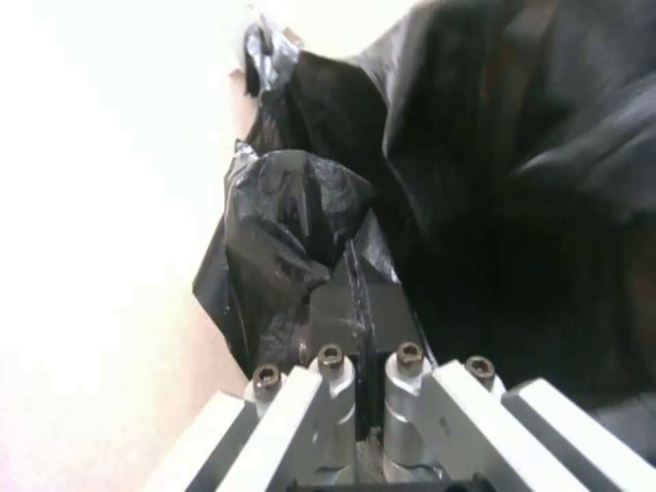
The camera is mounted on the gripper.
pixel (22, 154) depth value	24.1 cm.
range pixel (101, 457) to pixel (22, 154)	17.8 cm.
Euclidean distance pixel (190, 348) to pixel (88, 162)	13.1 cm.
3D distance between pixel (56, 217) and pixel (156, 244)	6.9 cm.
